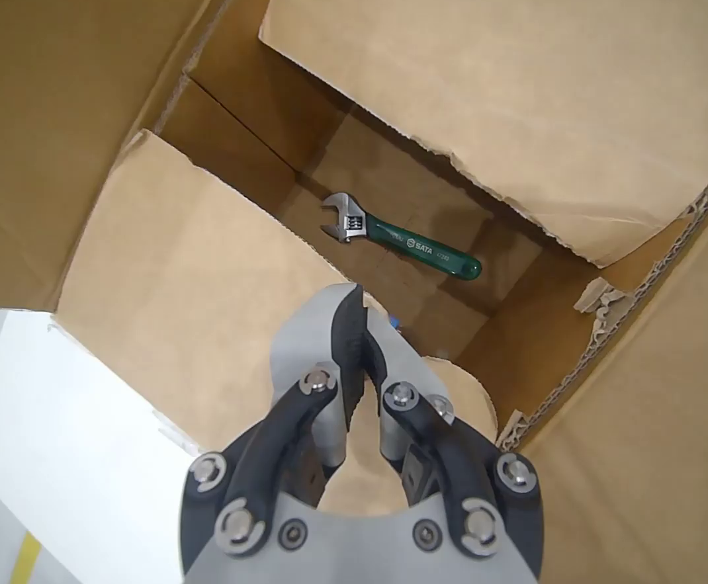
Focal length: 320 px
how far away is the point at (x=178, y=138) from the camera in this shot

6.9 inches

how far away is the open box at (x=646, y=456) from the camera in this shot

4.4 inches

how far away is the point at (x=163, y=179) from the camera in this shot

6.2 inches

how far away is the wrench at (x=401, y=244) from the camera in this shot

11.4 inches

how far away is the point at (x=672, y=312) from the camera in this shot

4.4 inches

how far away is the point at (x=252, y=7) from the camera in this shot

6.6 inches

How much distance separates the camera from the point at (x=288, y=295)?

5.8 inches

